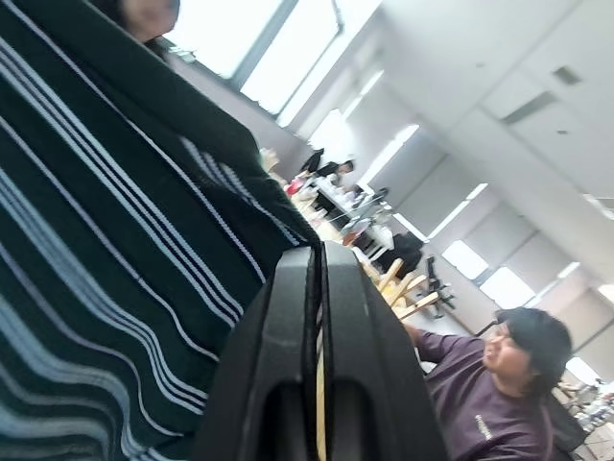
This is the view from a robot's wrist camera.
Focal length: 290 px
Question: What is the distance between the camera and pixel (373,305)?
Answer: 2.6 inches or so.

Question: Estimate the camera's range to pixel (210,282).
Answer: Close to 4.9 inches.

Question: Need to know the nearer one: pixel (341,295) or pixel (211,156).
Answer: Pretty sure it's pixel (341,295).

Question: Quick one: depth of pixel (74,115)?
Answer: 4.4 inches.

Question: From the camera, how far is pixel (213,150)?
Answer: Pixel (213,150) sits about 4.2 inches away.

Question: In three-dimensional space, how far apart are pixel (373,305) and pixel (211,156)?
Answer: Straight line: 3.2 inches.

Question: How far away from the viewer does pixel (530,354) sit?
Answer: Roughly 30.7 inches.

